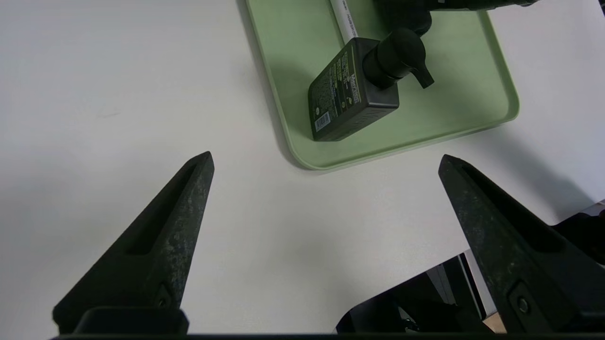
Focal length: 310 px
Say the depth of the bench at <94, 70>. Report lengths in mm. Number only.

264

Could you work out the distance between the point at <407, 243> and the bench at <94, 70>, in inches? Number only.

14.0

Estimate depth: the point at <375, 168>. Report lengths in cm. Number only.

35.0

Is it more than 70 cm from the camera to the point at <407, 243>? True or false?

false

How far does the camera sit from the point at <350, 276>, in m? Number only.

0.313

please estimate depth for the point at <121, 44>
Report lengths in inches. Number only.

10.9

